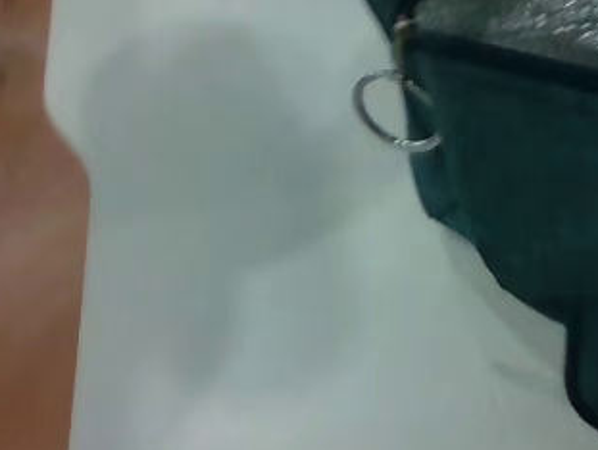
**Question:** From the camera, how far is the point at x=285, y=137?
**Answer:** 451 millimetres

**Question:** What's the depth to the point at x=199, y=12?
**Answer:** 499 millimetres

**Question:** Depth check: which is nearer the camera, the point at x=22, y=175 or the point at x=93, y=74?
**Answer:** The point at x=93, y=74

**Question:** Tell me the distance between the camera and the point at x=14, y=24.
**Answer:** 1441 millimetres

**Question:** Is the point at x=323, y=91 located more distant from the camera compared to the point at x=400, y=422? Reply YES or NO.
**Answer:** YES

